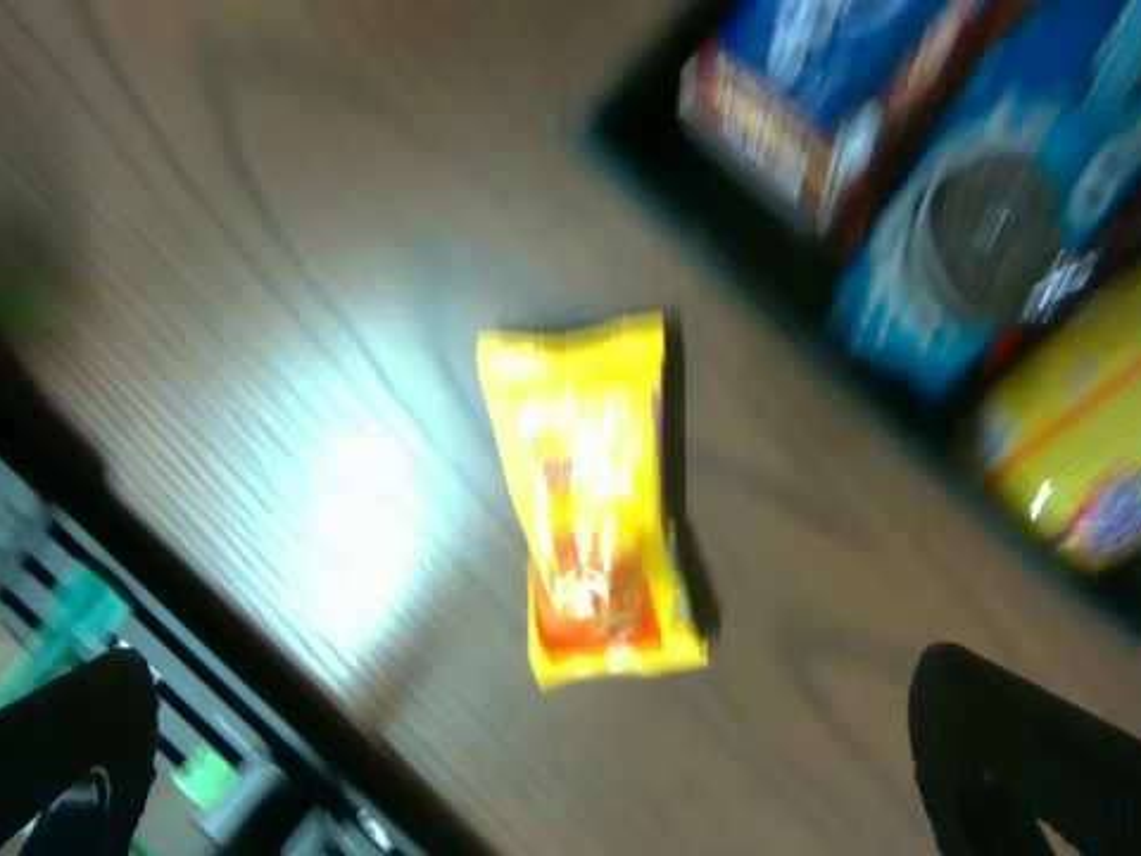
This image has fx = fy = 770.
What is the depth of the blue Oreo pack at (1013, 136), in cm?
18.7
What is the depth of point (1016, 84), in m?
0.189
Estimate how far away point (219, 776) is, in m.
0.317
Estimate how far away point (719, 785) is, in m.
0.302
